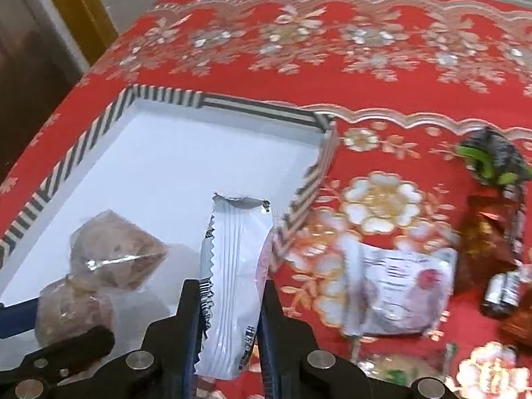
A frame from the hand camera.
**Question:** Looking at the picture, what's the actual width of the white snack packet at column 236, row 247, in centimetres?
**Answer:** roughly 1.8 centimeters

**Question:** Length of the white snack packet at column 236, row 247 (longest side), in centimetres?
**Answer:** That's around 5.4 centimeters.

**Question:** What's the depth to the white snack packet at column 236, row 247, in centimetres?
**Answer:** Approximately 10.2 centimeters.

